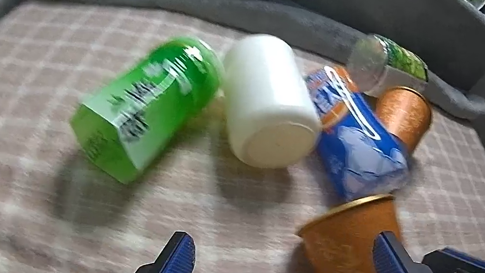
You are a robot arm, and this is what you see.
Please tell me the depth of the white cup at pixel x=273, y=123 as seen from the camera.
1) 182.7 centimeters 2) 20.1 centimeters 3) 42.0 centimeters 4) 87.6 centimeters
2)
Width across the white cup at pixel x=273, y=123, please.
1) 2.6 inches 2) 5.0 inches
1)
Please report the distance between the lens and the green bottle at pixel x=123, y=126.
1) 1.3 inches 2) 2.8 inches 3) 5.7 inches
3)
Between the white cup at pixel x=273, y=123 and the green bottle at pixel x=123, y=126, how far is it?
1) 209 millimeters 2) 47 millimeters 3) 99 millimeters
3)
